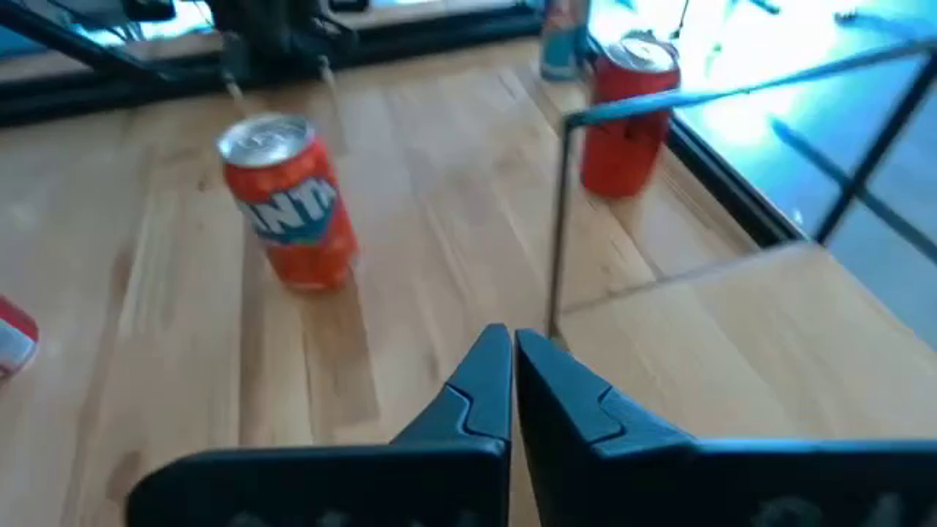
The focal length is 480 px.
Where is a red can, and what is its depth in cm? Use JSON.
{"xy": [281, 180], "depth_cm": 27.7}
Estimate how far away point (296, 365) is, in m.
0.326
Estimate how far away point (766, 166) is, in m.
1.780
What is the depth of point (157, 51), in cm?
60.9
